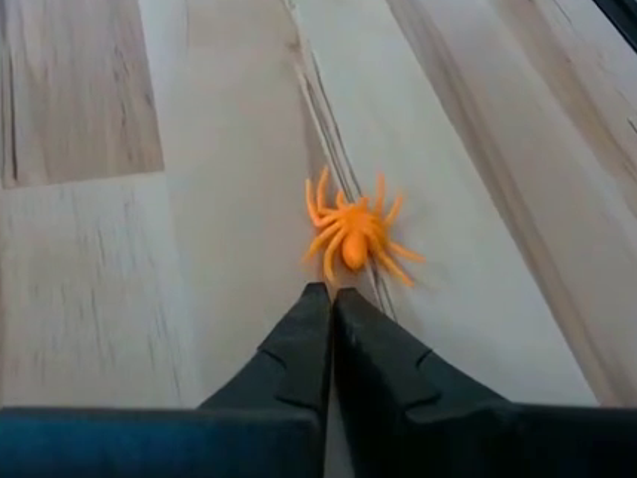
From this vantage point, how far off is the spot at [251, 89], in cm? 13.6
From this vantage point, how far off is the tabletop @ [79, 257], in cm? 10.4
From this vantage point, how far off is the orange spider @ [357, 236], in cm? 11.7
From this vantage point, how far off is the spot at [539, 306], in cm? 12.6
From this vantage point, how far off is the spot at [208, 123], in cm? 12.8
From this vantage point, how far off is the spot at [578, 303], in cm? 12.9
